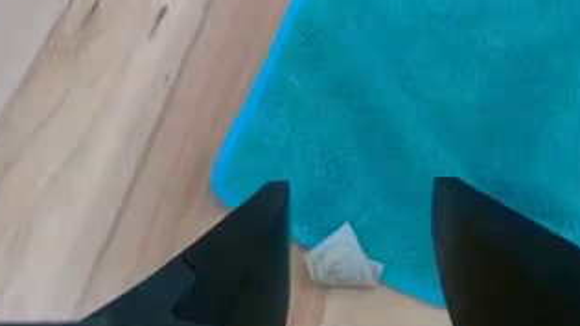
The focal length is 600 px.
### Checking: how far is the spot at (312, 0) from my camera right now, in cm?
24.6 centimeters from the camera.

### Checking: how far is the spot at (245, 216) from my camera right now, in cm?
8.9 centimeters from the camera.

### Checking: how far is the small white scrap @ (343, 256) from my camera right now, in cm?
21.1 centimeters from the camera.

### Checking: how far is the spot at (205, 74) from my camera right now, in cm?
23.3 centimeters from the camera.

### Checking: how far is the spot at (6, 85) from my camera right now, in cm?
22.2 centimeters from the camera.

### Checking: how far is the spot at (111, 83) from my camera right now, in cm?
22.7 centimeters from the camera.

